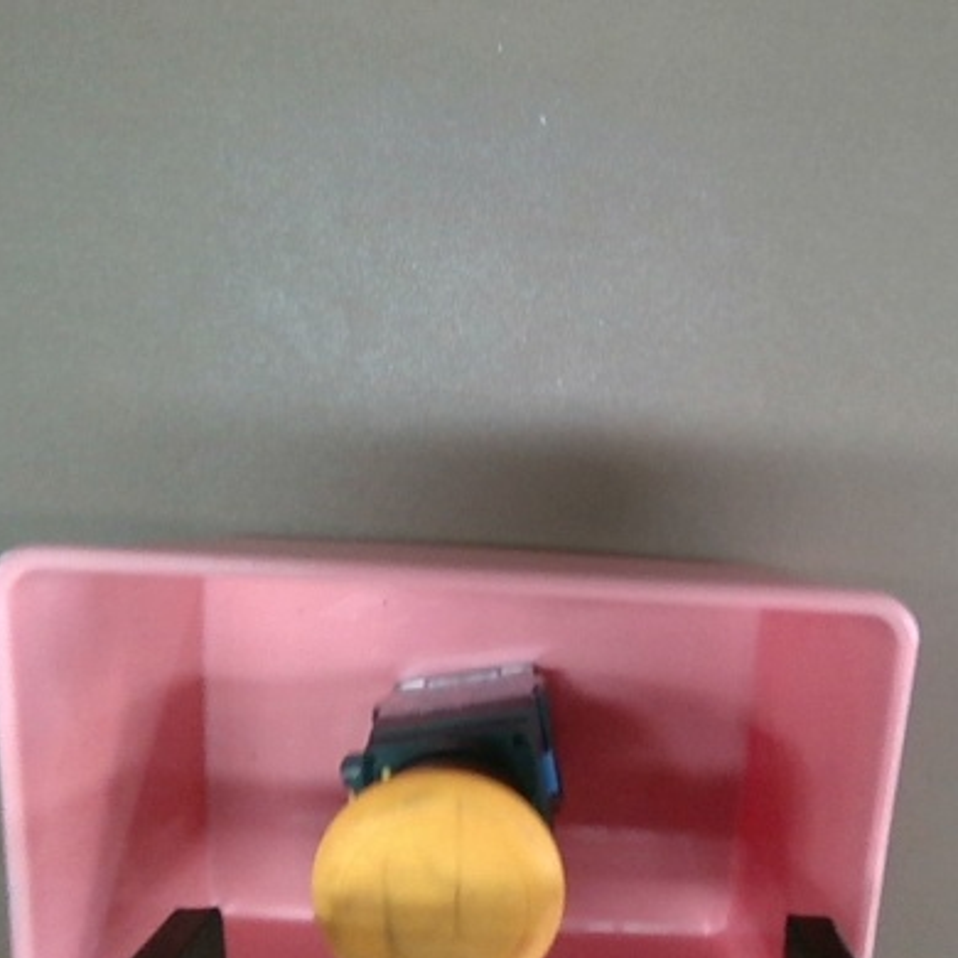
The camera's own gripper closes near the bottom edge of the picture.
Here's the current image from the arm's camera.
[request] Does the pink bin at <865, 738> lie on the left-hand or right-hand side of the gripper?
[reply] Right, I think.
